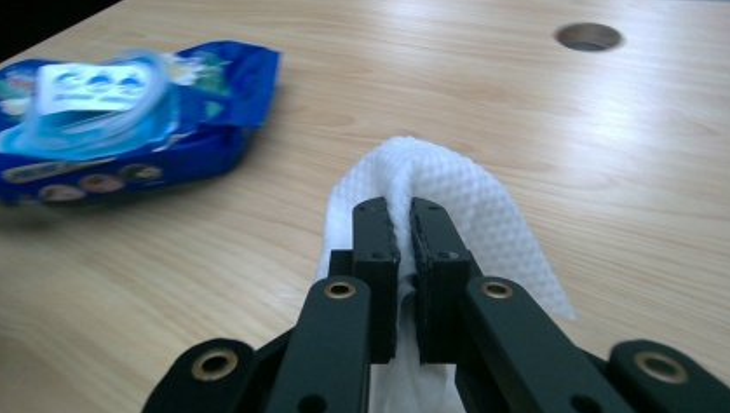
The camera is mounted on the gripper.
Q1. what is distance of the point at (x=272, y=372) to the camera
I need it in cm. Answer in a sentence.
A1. The point at (x=272, y=372) has a depth from the camera of 6 cm.

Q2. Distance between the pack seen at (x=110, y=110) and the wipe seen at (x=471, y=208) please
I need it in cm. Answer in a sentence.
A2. Between the pack seen at (x=110, y=110) and the wipe seen at (x=471, y=208), the distance is 23 cm.

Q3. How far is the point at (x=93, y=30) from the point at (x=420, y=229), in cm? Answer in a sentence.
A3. The vector from the point at (x=93, y=30) to the point at (x=420, y=229) has a length of 53 cm.

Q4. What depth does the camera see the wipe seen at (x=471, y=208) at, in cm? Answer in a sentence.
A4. The distance from the camera to the wipe seen at (x=471, y=208) is 12 cm.

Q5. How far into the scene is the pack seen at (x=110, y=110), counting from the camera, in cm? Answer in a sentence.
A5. In camera coordinates, the pack seen at (x=110, y=110) has a depth of 23 cm.

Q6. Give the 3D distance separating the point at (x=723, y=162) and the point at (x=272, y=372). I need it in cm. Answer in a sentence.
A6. From the point at (x=723, y=162) to the point at (x=272, y=372) it is 26 cm.

